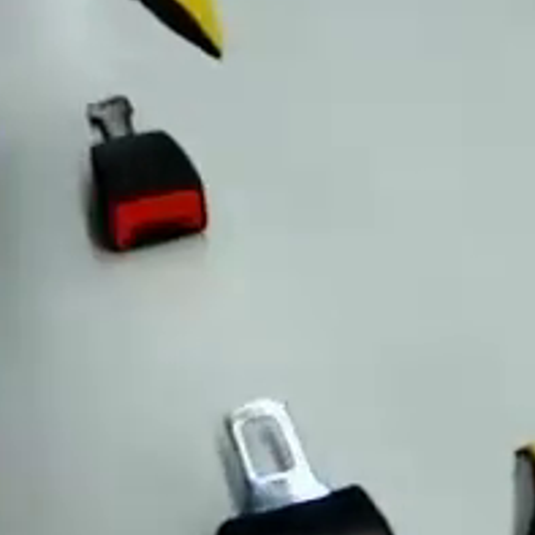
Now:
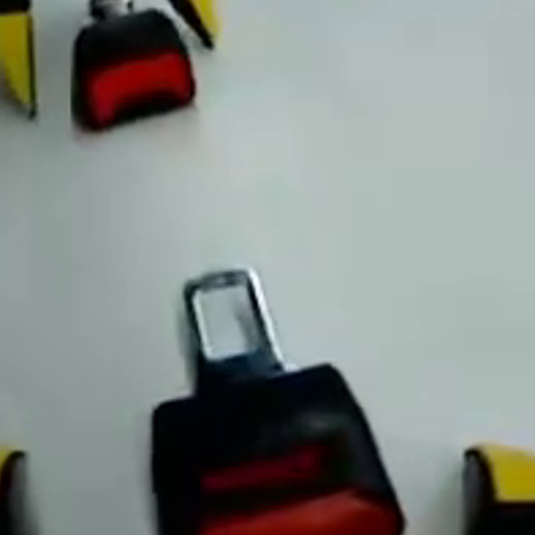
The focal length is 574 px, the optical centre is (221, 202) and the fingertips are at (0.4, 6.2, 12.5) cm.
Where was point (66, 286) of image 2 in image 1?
[106, 407]
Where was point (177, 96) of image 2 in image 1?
[191, 225]
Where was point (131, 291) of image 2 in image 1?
[169, 415]
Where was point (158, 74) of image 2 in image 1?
[175, 207]
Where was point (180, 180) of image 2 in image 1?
[200, 308]
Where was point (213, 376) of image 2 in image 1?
[257, 495]
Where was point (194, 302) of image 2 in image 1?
[234, 432]
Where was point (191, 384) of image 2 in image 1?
[233, 499]
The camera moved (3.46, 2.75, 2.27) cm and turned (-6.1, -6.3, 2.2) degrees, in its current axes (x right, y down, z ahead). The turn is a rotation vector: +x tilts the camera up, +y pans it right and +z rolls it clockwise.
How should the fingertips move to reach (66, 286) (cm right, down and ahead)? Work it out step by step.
Same point in image 1: (106, 407)
Lens distortion: large, but it mostly cancels out here
With the camera's turn undone = (106, 407) rotated by (6.1, 6.3, -2.2) degrees = (179, 341)
Shift in x = 179 - 66 = 113 px
Pixels from centre = 179 - 221 = -42 px
Depth = (focal length * move right - pixels from centre * move ahead) / shift = (574 * 3.46 - (-42) * 2.27) / 113 = (1986.04 - (-95.34)) / 113 = 2081.38 / 113 = 18.4 cm
Right of the camera ≈ -5.2 cm
Down from the camera ≈ 2.8 cm
From the fingertips = (right, down, depth) - fingertips = (-5.2, 2.8, 18.4) - (0.4, 6.2, 12.5) = (-5.6, -3.4, 5.9) cm
Between the fingers? no
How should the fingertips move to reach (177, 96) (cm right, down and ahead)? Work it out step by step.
Same point in image 1: (191, 225)
Lens distortion: small
With the camera's turn undone = (191, 225) rotated by (6.1, 6.3, -2.2) degrees = (254, 164)
Shift in x = 254 - 177 = 77 px
Pixels from centre = 254 - 221 = 33 px
Depth = (focal length * move right - pixels from centre * move ahead) / shift = (574 * 3.46 - 33 * 2.27) / 77 = (1986.04 - 74.91) / 77 = 1911.13 / 77 = 24.8 cm
Right of the camera = (x - centre x) * depth / focal length = (177 - 221) * 24.8 / 574 = -1.9 cm
Down from the camera = (y - centre y) * depth / focal length = (96 - 202) * 24.8 / 574 = -4.6 cm
From the fingertips = (right, down, depth) - fingertips = (-1.9, -4.6, 24.8) - (0.4, 6.2, 12.5) = (-2.3, -10.8, 12.3) cm
Between the fingers? no
